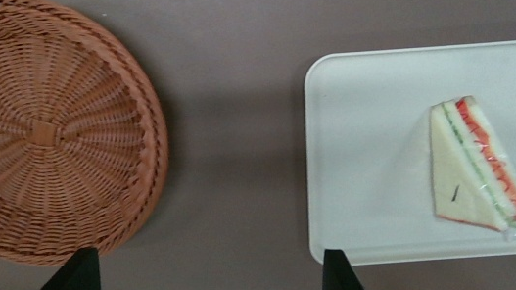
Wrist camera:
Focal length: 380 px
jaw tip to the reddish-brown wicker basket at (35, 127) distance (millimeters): 354
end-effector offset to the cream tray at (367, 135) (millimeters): right by 161, up by 0, forward by 285
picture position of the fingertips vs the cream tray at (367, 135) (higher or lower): lower
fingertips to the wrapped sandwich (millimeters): 342
